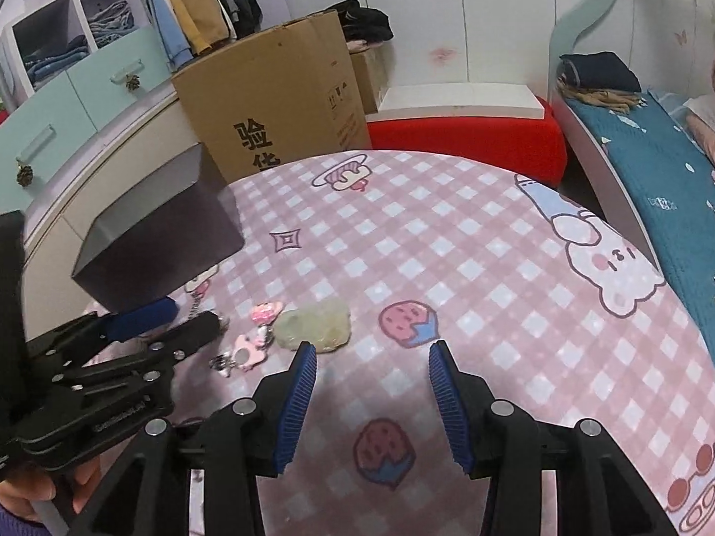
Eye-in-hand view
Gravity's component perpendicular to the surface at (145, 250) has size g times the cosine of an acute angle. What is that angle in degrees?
Roughly 90°
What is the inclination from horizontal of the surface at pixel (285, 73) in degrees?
Roughly 86°
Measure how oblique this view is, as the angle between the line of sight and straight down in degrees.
Roughly 41°
